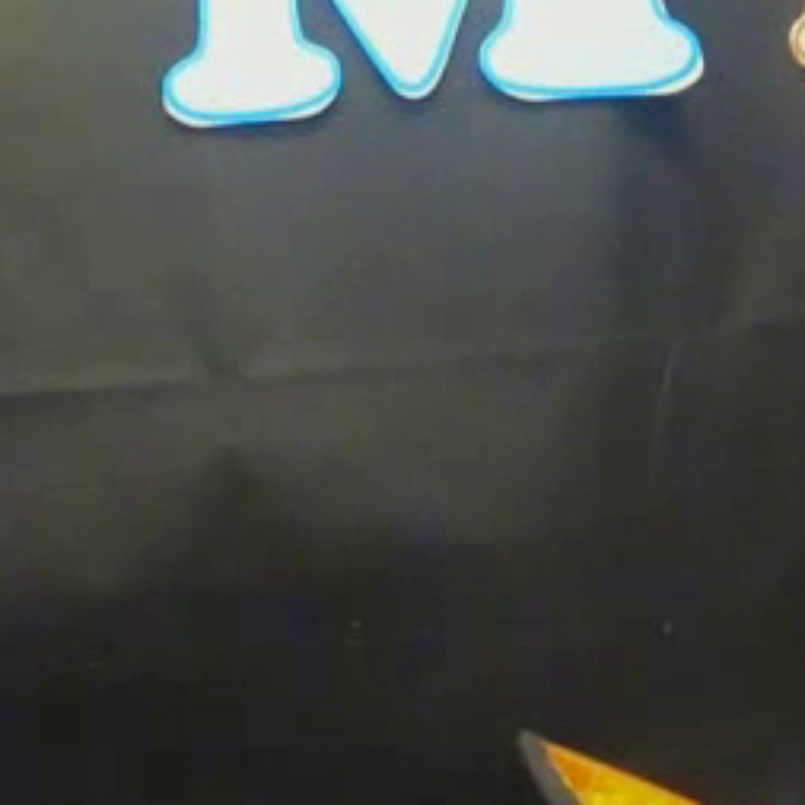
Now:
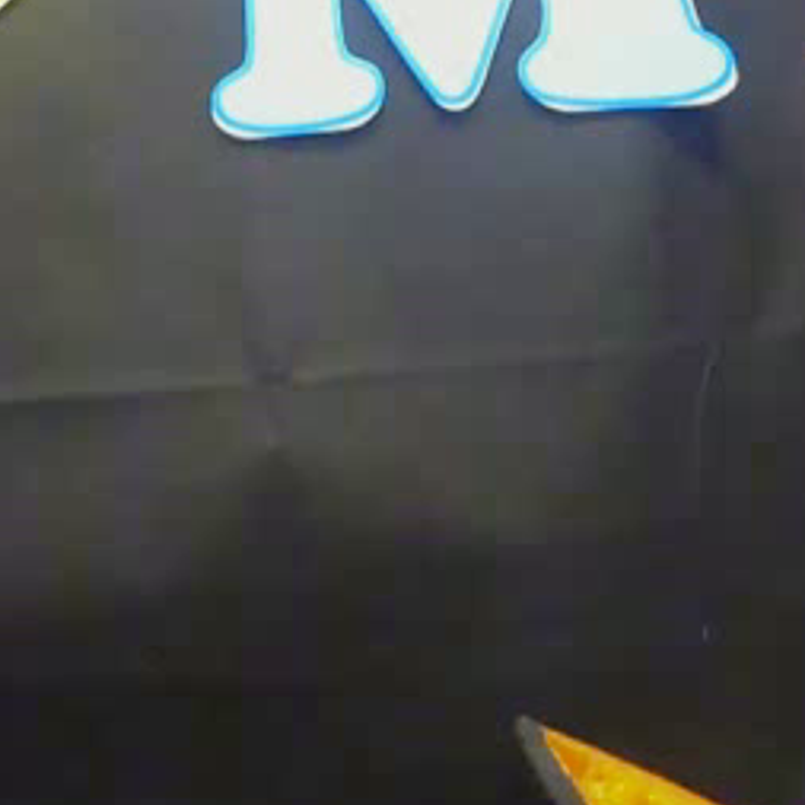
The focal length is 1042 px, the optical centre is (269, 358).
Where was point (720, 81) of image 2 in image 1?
[685, 70]
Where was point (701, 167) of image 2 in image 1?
[666, 157]
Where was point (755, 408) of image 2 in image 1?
[718, 403]
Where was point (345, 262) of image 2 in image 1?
[300, 255]
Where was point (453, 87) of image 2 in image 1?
[412, 74]
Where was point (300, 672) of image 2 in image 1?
[257, 673]
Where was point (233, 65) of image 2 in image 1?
[186, 51]
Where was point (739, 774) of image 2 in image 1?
[715, 778]
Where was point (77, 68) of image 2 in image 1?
[26, 54]
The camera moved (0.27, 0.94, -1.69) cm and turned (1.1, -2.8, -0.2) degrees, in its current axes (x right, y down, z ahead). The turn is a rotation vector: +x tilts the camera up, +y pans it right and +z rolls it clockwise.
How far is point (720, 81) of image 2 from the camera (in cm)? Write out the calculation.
Match in image 1: (685, 70)
Lens distortion: too large to triangulate
Depth ~ 65.4 cm
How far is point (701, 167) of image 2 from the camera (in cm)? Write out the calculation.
Match in image 1: (666, 157)
Lens distortion: too large to triangulate
Depth ~ 66.7 cm
